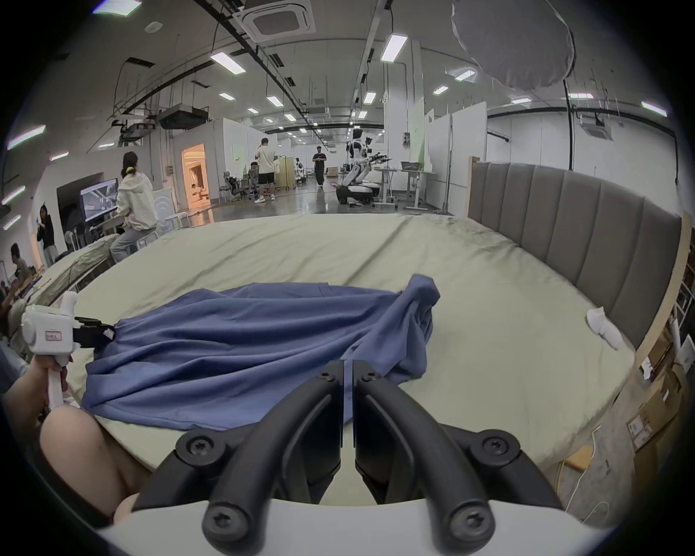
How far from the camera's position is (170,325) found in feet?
0.95

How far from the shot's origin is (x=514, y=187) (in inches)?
24.69

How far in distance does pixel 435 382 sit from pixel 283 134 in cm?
862.7

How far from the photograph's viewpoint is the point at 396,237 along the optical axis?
70.3 cm

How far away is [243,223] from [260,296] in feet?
2.55

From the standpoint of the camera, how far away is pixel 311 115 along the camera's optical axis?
632.2 cm

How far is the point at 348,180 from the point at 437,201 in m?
1.80

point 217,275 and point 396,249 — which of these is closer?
point 217,275

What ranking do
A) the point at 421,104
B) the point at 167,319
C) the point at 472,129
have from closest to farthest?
the point at 167,319
the point at 472,129
the point at 421,104

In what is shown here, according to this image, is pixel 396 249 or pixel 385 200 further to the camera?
pixel 385 200

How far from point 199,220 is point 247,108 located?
5.50 meters

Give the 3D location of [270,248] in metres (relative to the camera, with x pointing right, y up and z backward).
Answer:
(-0.245, 0.096, -0.624)

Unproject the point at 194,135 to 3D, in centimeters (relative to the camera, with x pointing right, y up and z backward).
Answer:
(-545.5, 508.8, -477.8)

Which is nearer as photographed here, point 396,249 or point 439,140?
point 396,249

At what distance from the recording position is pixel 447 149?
2767mm

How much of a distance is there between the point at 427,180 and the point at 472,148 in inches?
68.48

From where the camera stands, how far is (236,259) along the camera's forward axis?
0.55m

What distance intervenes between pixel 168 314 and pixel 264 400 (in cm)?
31.3

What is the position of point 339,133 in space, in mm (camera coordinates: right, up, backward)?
(-307, 5428, -6484)

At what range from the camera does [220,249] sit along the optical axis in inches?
25.08

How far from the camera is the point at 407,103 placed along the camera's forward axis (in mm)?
4369

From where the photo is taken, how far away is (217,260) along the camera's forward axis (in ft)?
1.81

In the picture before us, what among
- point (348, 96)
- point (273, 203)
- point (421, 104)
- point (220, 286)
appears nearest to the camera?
point (220, 286)
